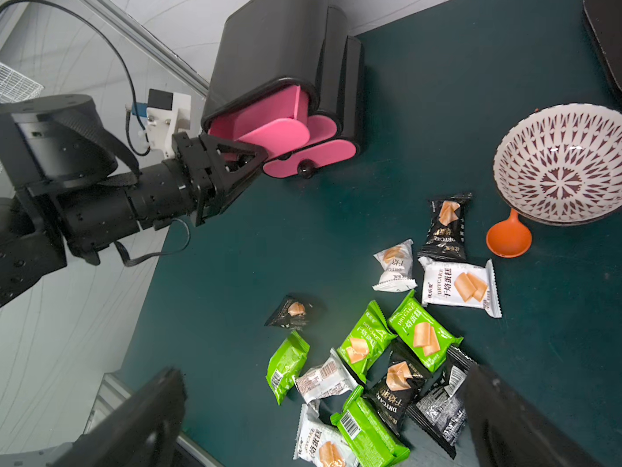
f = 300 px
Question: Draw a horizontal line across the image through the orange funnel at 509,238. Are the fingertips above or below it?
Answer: below

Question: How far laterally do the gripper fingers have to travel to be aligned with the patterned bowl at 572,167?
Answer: 264 mm right

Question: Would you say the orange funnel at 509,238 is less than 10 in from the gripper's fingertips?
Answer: no

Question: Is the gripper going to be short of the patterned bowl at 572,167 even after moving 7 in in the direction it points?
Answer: yes

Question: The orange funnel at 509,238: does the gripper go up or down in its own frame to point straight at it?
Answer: down

